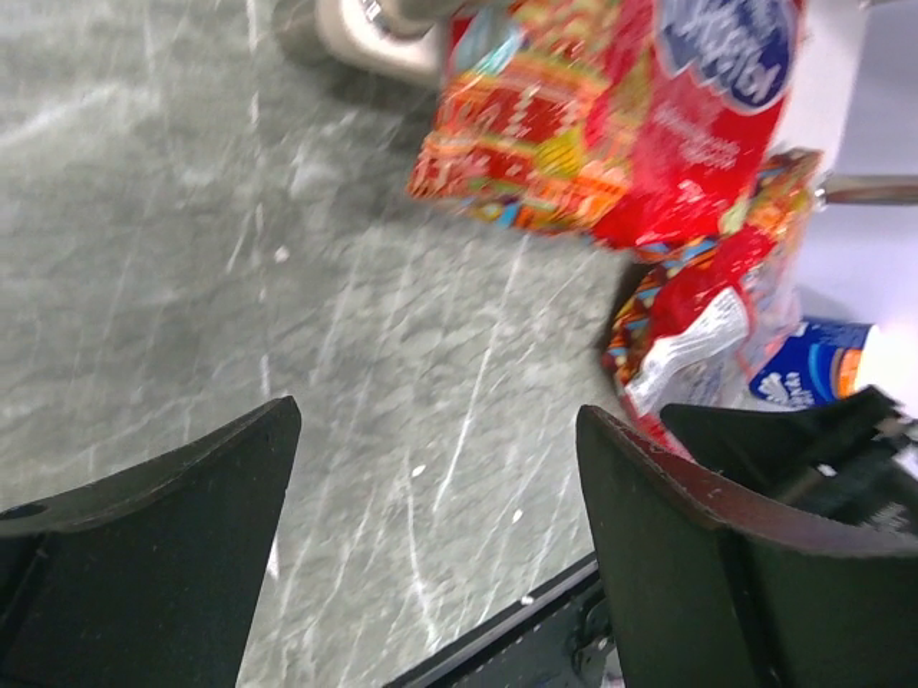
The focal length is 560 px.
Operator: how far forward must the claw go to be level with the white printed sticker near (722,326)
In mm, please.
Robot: The white printed sticker near (722,326) is 173mm ahead.
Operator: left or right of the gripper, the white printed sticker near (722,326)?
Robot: For the white printed sticker near (722,326), it's right.
